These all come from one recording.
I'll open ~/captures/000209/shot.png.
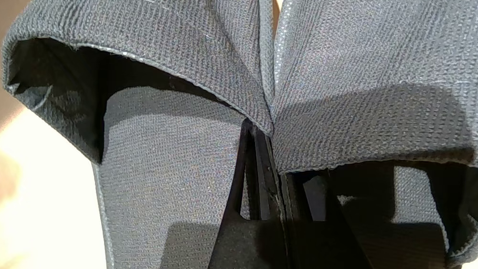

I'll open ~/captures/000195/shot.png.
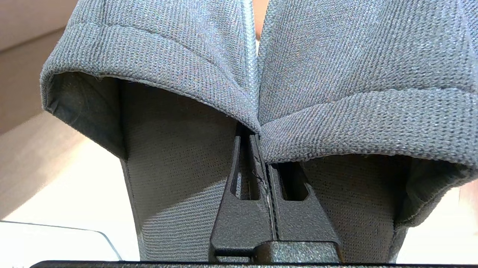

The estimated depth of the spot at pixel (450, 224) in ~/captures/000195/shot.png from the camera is seven hundred ninety-four millimetres.
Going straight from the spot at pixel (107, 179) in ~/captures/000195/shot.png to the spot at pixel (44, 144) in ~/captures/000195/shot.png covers two hundred fifty-four millimetres.
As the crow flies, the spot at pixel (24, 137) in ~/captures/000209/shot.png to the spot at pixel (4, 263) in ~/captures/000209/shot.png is one hundred twenty millimetres.
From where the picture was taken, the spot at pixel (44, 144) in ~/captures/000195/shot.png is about seven hundred seventy-seven millimetres away.
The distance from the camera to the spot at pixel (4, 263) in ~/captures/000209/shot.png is two hundred eighty-eight millimetres.
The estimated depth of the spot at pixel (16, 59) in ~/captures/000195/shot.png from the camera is nine hundred fifty-nine millimetres.
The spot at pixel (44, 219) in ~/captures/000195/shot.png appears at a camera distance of six hundred fifty-four millimetres.
